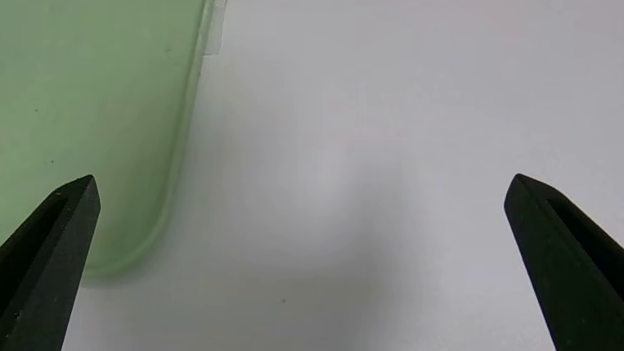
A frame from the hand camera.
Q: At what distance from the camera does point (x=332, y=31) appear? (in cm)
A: About 26.1 centimetres.
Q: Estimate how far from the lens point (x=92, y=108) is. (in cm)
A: I'd estimate 24.1 centimetres.
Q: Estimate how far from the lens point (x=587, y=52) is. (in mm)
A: It's about 261 millimetres away.
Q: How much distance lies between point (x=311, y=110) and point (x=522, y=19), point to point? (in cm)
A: They're about 10.9 centimetres apart.
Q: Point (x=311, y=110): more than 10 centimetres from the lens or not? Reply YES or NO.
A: YES
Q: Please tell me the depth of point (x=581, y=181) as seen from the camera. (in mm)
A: 237 millimetres, roughly.
